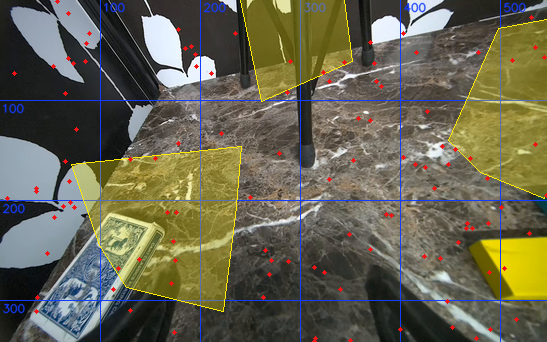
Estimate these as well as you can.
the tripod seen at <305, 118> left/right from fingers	Right: 3.4 centimeters
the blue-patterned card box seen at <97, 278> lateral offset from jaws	Left: 14.2 centimeters
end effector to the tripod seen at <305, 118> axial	11.6 centimeters
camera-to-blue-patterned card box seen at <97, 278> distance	15.9 centimeters
